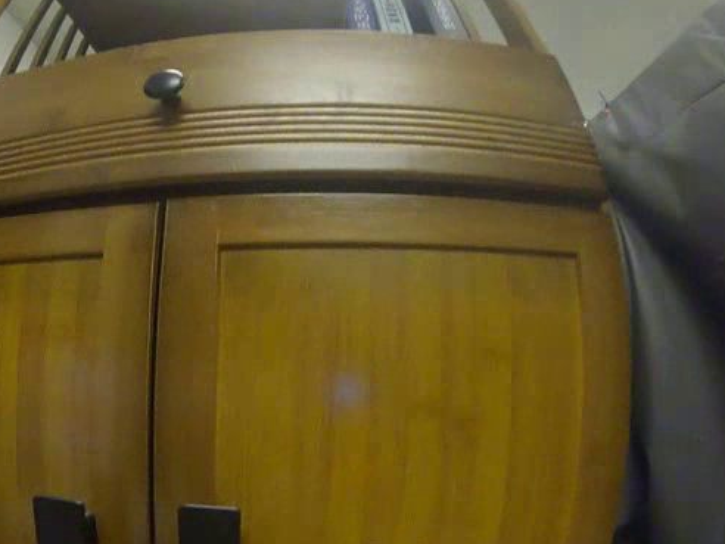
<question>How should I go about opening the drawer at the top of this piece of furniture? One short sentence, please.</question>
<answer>Grip the round black knob and pull it gently straight towards you.</answer>
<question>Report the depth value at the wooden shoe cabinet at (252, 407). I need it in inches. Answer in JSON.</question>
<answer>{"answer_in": 9.0}</answer>
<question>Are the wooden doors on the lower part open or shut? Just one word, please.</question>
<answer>Shut</answer>
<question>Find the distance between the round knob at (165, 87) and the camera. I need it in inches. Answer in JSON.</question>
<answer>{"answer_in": 10.4}</answer>
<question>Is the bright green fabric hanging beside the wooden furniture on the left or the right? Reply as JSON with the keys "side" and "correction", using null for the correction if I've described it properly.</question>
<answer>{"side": "right", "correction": "The fabric is dark grey, not bright green."}</answer>
